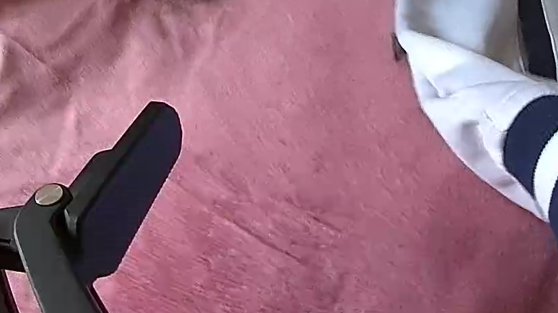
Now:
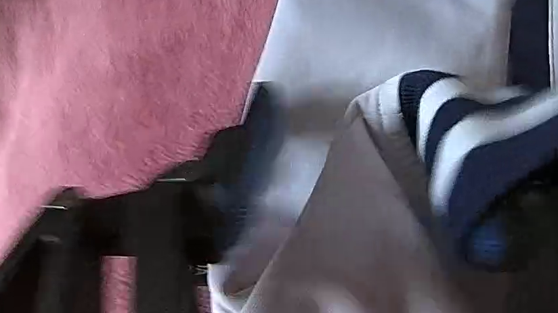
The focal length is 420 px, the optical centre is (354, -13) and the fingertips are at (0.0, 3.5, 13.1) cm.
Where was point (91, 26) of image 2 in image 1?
[269, 7]
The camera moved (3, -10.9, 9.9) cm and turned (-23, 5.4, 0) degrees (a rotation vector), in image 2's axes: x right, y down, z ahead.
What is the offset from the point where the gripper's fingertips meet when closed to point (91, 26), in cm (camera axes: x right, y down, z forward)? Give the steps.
Same point in image 1: (269, 7)
Lens distortion: noticeable, but triangulation still works here
Without the rotation = (269, 7) rotated by (23, -5.4, 0) degrees = (219, -170)
Disparity in y = -170 - 26 = -196 px
Pixels from centre = -170 - (-13) = -157 px
Depth = (focal length * move down - pixels from centre * move ahead) / disparity = (420 * (-10.9) - (-157) * 9.9) / (-196) = (-4578 - (-1554.3)) / (-196) = -3023.7 / (-196) = 15.4 cm
Right of the camera: about -11.3 cm
Down from the camera: about 1.6 cm
From the fingertips = (right, down, depth) - fingertips = (-11.3, 1.6, 15.4) - (0.0, 3.5, 13.1) = (-11.3, -1.9, 2.3) cm
Between the fingers? no
